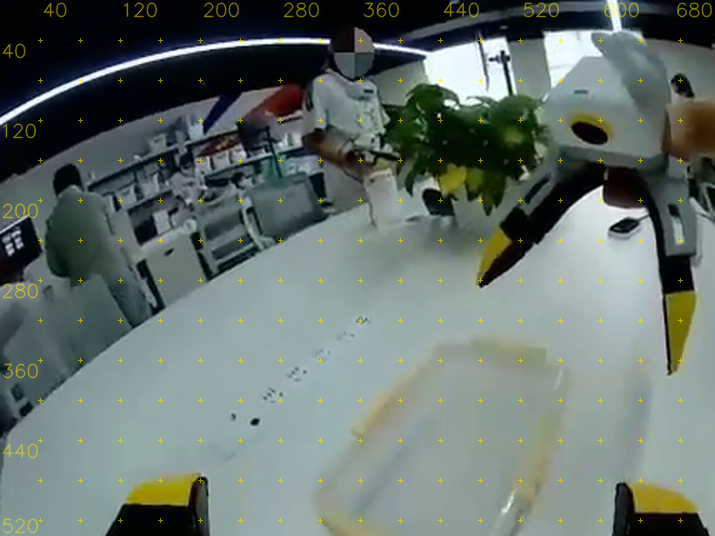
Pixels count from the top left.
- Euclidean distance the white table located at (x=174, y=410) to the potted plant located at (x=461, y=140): 62 centimetres
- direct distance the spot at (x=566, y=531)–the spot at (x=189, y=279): 294 centimetres
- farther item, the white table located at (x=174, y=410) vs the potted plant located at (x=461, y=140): the potted plant
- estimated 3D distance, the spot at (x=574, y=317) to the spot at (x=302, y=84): 684 centimetres
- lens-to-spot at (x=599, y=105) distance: 14 centimetres
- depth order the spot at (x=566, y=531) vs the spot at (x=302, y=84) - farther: the spot at (x=302, y=84)
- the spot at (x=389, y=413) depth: 31 centimetres
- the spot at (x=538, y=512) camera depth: 17 centimetres
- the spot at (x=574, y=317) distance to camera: 36 centimetres
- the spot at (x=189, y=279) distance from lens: 265 centimetres
